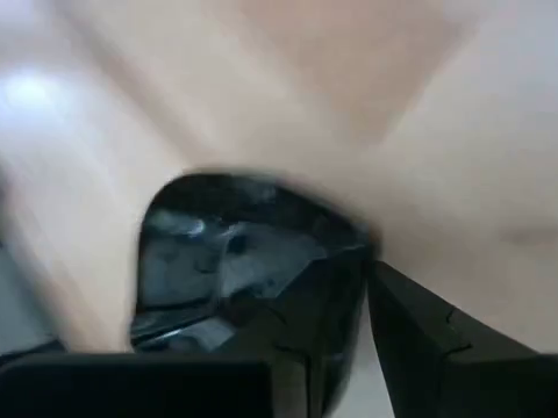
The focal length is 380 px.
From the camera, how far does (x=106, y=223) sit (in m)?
0.20

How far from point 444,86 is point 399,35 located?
20 millimetres

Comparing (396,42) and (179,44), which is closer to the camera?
(396,42)

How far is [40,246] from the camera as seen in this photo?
0.810 ft

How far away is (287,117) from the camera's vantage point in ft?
0.43

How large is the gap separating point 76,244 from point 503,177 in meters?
0.22

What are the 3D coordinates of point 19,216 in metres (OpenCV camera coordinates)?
(-0.168, 0.005, 0.260)

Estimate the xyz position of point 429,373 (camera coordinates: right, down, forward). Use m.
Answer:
(0.026, 0.028, 0.062)

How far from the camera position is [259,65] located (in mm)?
135

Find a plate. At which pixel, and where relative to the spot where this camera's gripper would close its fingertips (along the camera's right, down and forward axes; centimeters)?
(233, 267), offset (-3.5, -0.2, 0.9)

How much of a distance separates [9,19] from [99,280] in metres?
0.17

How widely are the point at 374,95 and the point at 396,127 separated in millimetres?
12

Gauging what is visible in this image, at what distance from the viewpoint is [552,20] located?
8.3cm

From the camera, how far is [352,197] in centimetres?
11.8

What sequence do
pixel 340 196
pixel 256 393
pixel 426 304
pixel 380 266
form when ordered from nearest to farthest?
pixel 256 393
pixel 426 304
pixel 380 266
pixel 340 196

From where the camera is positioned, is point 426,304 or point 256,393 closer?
point 256,393

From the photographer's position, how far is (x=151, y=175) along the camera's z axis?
17.6 centimetres

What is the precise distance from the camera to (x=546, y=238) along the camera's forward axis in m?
0.09
